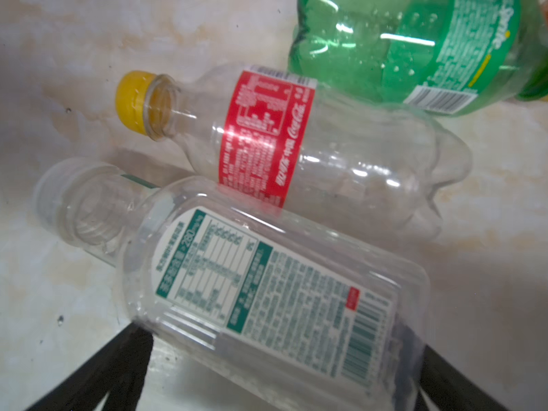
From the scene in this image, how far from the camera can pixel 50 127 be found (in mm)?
145

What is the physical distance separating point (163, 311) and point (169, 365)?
75mm

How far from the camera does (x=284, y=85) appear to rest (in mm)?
91

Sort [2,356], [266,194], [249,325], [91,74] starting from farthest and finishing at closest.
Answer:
[91,74], [2,356], [266,194], [249,325]

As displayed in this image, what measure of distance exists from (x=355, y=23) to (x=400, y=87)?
0.039 m

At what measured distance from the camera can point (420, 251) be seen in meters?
0.144

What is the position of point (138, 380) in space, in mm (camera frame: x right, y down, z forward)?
(-51, 61, 86)

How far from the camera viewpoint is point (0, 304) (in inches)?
4.93

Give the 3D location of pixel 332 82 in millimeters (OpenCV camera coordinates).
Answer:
(33, -65, 129)

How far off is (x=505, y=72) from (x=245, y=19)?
6.35 inches

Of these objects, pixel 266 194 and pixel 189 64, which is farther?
pixel 189 64

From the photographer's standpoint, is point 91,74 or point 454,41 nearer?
point 454,41

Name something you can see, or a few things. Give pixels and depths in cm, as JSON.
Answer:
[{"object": "white-cap bottle", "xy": [263, 284], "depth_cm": 7.6}]

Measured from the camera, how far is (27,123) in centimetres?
14.5

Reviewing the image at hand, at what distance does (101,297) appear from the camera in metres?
0.129

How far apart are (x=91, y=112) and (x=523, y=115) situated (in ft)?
0.972

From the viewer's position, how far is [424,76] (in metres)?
0.118

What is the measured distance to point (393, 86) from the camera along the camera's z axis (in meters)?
0.125
